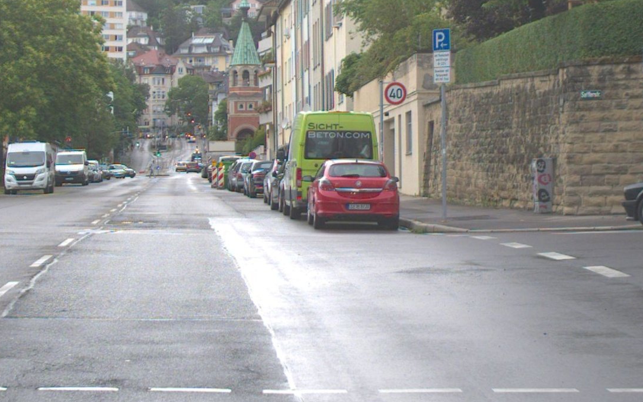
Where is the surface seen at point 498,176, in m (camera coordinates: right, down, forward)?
(4.41, -0.60, 51.09)

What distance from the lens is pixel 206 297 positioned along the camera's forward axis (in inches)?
807

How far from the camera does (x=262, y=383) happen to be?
13.4m

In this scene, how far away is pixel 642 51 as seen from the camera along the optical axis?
39544 mm

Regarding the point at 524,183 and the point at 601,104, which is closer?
the point at 601,104

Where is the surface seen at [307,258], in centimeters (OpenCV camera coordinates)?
(-19, 78, 2753)

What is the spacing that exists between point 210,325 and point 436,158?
4658 centimetres

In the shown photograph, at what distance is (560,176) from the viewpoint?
41155mm

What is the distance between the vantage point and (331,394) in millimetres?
12869

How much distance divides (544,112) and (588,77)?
17.7 feet

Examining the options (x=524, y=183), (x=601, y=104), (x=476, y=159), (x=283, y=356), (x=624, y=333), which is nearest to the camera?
(x=283, y=356)

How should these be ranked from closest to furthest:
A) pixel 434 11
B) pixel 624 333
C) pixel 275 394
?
pixel 275 394, pixel 624 333, pixel 434 11

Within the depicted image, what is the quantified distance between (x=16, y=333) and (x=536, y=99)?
3136 centimetres

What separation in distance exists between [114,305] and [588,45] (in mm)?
23500

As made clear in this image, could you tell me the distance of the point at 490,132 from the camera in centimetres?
5352

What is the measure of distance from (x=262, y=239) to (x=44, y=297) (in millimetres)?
14665

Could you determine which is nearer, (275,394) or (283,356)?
(275,394)

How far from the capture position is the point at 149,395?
12536 millimetres

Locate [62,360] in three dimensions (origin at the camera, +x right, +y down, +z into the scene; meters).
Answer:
(-1.84, 1.13, 14.42)

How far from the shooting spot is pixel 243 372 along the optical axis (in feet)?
45.7

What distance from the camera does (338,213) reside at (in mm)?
40057

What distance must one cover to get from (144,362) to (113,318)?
3349 mm

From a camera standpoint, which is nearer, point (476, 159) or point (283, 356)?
point (283, 356)
